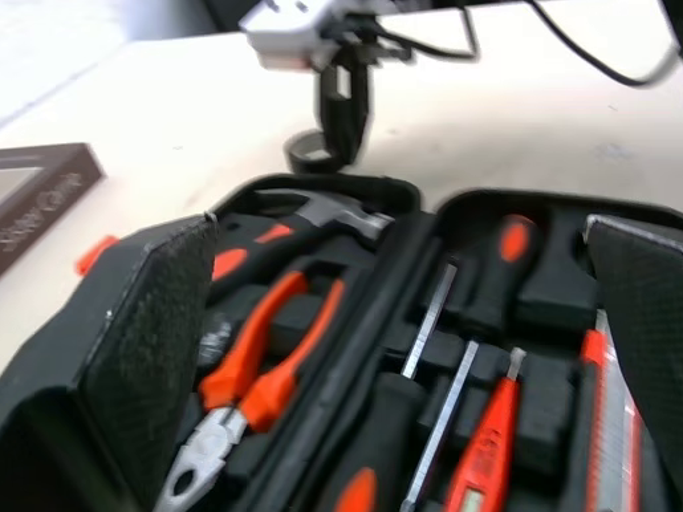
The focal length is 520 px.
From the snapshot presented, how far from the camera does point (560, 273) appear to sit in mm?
252

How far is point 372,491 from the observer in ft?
0.618

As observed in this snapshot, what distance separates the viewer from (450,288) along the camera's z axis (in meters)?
0.264

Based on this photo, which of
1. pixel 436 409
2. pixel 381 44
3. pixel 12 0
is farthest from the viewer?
pixel 12 0

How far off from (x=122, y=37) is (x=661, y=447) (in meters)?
0.911

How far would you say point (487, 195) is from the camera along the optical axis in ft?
0.992

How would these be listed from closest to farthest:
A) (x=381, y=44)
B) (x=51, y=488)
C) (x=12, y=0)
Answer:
1. (x=51, y=488)
2. (x=381, y=44)
3. (x=12, y=0)

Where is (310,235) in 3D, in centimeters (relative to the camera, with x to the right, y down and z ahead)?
(-1.8, -1.2, 31.9)

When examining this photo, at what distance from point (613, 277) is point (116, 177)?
54.9cm

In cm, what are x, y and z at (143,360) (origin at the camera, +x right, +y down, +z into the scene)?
(-2.5, 1.3, 6.7)

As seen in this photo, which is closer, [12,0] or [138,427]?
[138,427]

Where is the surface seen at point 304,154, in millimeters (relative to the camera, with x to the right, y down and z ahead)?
(-28, -78, 410)

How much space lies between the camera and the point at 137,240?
0.076 metres

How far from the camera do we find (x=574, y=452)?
7.55 inches

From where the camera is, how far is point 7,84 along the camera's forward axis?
2.199ft

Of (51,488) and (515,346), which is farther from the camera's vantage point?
(515,346)

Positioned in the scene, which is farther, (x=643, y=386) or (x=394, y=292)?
(x=394, y=292)

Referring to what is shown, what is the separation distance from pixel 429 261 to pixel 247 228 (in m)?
0.122

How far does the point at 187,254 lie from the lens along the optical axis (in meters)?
0.084

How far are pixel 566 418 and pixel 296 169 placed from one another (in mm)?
271

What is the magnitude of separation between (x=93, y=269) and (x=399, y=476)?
0.527ft

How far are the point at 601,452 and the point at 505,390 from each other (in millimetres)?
45

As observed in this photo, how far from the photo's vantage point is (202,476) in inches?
8.12
